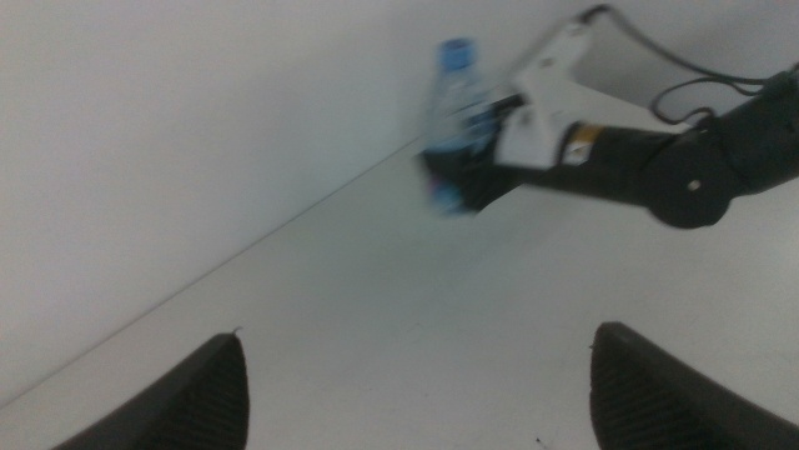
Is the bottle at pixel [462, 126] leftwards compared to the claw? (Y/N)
N

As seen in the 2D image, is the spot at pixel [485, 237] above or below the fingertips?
above

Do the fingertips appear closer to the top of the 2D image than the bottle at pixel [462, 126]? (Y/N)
N

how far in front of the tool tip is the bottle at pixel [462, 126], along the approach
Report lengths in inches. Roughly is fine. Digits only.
14

